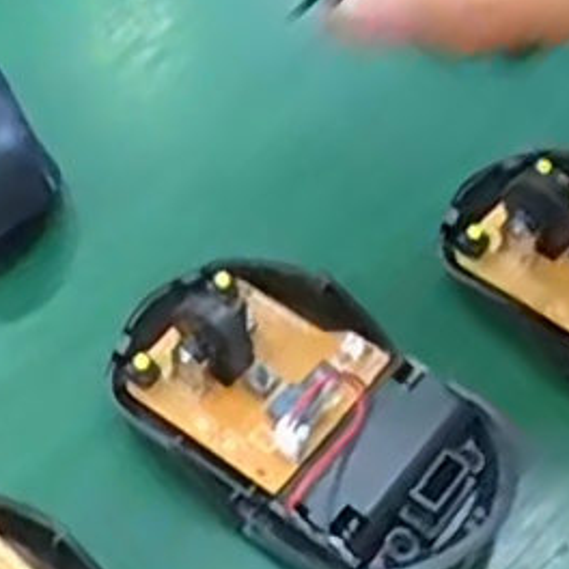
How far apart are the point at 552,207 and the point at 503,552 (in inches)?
3.29

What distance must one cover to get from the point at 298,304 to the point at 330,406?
1.15 inches

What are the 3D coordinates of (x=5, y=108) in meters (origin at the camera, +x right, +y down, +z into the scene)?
(-0.075, -0.047, 0.332)

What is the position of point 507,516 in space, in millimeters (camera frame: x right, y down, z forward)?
(49, 51, 276)

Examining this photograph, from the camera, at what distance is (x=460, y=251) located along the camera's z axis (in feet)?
1.033

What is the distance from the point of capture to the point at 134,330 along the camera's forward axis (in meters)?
0.299

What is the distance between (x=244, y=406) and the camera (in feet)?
0.947

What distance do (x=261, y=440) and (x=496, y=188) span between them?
9.9cm

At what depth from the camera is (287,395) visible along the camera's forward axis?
0.943ft

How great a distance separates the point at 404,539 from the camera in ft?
0.888

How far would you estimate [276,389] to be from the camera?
289 mm

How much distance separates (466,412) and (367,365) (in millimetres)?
27

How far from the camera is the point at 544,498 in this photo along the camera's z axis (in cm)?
28.4

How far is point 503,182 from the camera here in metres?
0.332

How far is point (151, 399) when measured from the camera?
0.291 metres

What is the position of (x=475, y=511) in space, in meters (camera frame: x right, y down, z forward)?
(0.041, 0.049, 0.272)
